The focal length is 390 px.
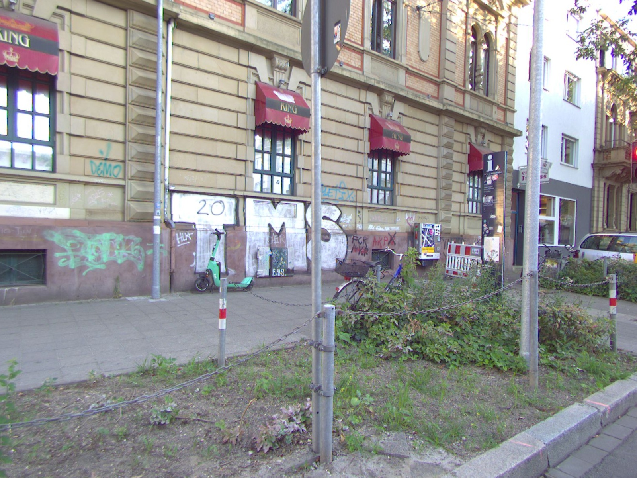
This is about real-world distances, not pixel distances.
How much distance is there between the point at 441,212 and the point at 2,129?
36.1ft

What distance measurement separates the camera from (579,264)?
38.2 feet

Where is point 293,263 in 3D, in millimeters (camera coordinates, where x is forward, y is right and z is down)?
(9176, -594, 562)

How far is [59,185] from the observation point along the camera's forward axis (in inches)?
249

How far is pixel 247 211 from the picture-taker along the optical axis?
8.43 meters

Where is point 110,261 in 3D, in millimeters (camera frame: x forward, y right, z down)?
(6638, -3590, 382)

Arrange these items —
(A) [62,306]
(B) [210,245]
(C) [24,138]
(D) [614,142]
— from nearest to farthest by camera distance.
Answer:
1. (A) [62,306]
2. (C) [24,138]
3. (B) [210,245]
4. (D) [614,142]

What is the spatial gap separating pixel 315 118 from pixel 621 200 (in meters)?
28.1

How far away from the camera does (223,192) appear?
26.8 ft

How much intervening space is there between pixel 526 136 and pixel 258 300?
4638 millimetres

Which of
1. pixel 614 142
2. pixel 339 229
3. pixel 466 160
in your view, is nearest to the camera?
pixel 339 229

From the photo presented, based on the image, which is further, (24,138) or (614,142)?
(614,142)

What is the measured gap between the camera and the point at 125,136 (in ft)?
22.5

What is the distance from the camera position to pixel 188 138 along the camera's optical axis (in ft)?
25.2

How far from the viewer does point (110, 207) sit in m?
6.78

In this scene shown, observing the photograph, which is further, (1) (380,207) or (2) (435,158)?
(2) (435,158)

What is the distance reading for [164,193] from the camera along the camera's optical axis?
7292 mm

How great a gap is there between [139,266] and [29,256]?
1640 millimetres

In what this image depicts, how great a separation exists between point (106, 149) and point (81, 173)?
61 cm

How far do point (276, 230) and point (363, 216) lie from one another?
2841 millimetres

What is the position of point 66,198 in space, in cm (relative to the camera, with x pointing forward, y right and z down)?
(635, -418, -65)

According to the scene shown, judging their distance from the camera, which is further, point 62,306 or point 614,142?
point 614,142

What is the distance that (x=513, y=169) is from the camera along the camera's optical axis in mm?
15884
